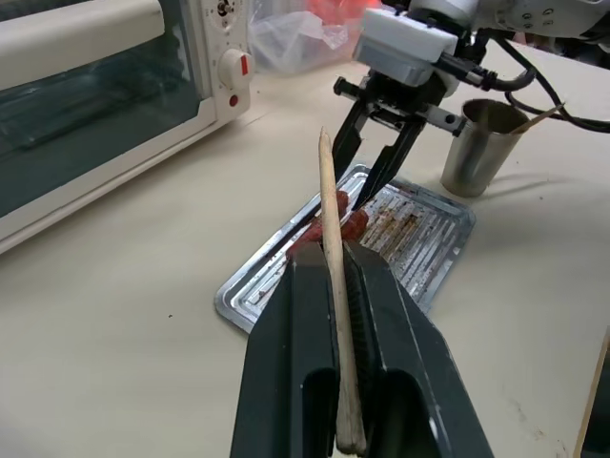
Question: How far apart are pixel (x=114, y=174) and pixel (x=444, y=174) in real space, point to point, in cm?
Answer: 32.7 cm

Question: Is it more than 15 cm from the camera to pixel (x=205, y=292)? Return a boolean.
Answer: True

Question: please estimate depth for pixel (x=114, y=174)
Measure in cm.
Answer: 33.4 cm

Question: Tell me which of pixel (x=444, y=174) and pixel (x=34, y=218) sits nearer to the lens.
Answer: Pixel (x=34, y=218)

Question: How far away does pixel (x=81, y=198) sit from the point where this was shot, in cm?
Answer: 32.2 cm

